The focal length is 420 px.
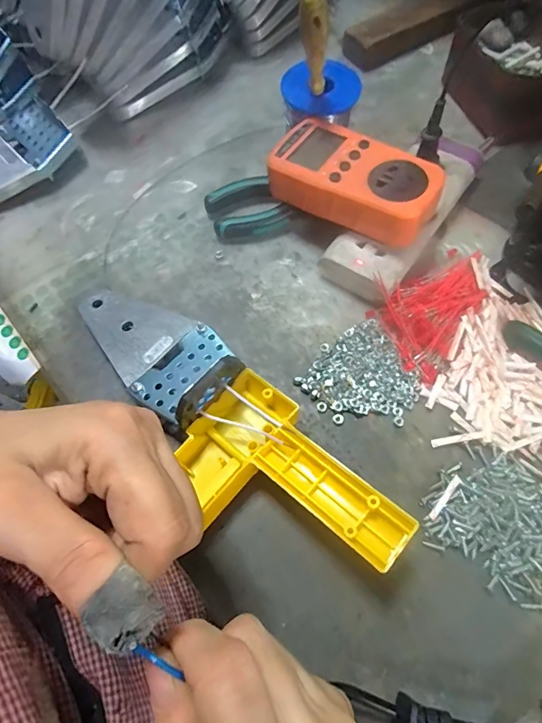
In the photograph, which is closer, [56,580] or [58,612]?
[56,580]

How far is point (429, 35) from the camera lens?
0.461m

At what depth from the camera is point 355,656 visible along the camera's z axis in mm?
237

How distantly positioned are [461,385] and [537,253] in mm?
143

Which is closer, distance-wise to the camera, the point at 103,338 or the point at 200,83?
the point at 103,338

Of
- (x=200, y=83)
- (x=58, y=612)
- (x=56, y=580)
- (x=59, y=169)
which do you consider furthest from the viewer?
(x=200, y=83)

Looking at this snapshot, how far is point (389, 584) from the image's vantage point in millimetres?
252

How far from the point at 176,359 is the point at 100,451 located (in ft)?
0.513

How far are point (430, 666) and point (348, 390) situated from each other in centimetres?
17.2

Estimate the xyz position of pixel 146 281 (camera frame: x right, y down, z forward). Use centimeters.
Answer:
(-10.2, -6.6, 35.2)

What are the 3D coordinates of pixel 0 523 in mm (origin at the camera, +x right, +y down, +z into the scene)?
(-78, 47, 122)

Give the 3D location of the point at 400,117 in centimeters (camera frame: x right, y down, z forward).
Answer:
(12.9, -24.0, 42.5)

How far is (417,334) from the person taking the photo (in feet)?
1.028

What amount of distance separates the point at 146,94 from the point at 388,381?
1.201 ft

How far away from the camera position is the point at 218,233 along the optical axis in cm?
36.2

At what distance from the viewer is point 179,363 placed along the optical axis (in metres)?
0.291

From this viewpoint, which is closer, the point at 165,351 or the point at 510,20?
the point at 165,351

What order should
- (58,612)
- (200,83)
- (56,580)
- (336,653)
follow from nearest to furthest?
(56,580) → (336,653) → (58,612) → (200,83)

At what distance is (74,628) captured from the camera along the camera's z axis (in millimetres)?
295

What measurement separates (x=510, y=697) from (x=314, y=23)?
42.5 centimetres

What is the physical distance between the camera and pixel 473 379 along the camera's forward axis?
303 millimetres

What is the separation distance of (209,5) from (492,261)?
0.354m

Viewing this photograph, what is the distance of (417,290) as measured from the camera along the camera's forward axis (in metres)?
0.327
